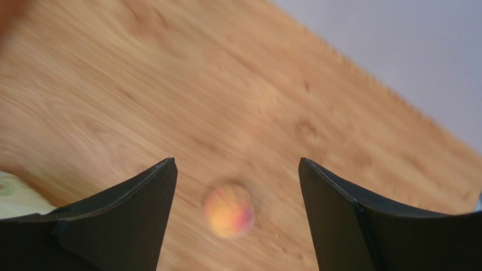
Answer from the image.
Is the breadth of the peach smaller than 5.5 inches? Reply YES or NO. YES.
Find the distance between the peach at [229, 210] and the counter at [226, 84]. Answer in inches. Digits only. 8.0
